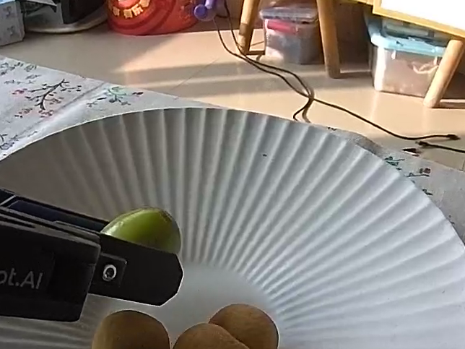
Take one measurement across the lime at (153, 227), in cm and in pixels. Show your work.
Actual span ≈ 2.3 cm
Edges: (114, 218), (181, 235)
Apparent span = √((181 − 114)² + (235 − 218)²) = 69 px
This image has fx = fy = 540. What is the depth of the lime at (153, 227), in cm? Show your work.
Distance from the camera = focal length × actual span / apparent span = 540 × 2.3 / 69 = 18.0 cm
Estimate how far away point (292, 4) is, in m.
1.063
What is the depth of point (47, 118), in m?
0.330
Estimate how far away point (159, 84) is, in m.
1.061
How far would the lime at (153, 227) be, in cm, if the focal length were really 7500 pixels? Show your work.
Distance from the camera = focal length × actual span / apparent span = 7500 × 2.3 / 69 = 250.0 cm
